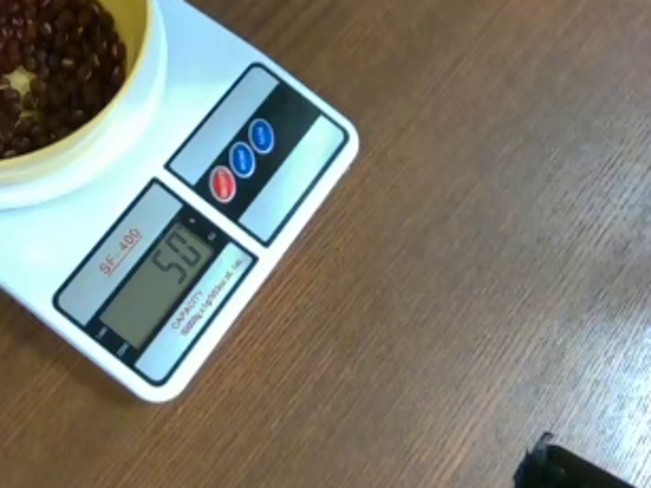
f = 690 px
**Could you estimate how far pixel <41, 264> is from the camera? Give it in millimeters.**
260 millimeters

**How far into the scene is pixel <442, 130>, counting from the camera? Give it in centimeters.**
34.8 centimeters

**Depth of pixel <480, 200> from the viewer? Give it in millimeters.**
341 millimeters

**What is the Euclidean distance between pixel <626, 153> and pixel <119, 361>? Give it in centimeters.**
26.5 centimeters

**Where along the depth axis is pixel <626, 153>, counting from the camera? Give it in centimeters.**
36.7 centimeters

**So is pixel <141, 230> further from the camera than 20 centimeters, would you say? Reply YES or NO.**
YES

